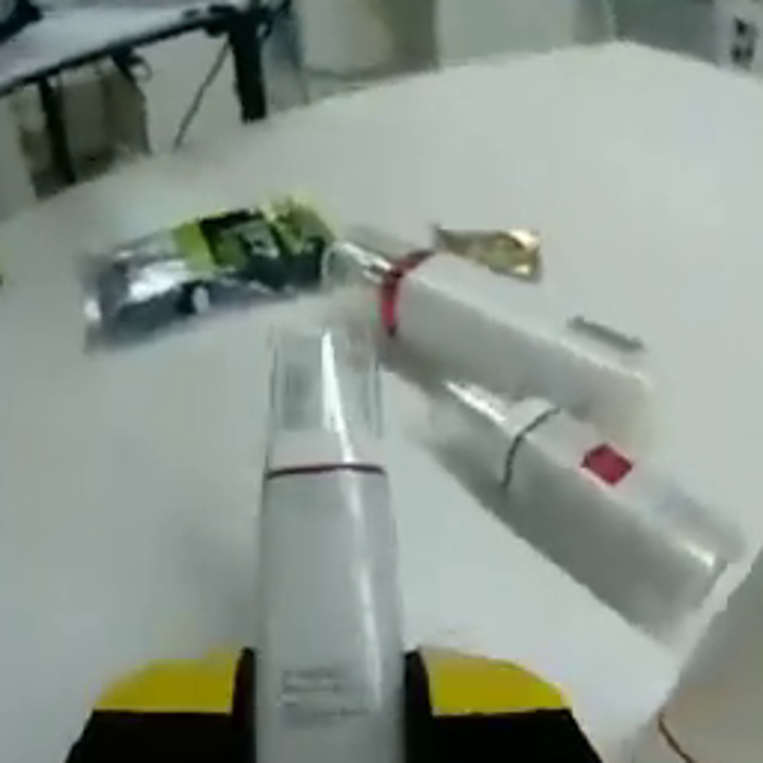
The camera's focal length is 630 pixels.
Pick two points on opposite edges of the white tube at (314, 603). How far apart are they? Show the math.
True size ≈ 2.6 cm
Edge pixels: (260, 603), (397, 603)
Size in the image = 397 - 260 = 137 px
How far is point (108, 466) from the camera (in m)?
0.255
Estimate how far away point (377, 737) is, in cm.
9.8
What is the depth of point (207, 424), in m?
0.270
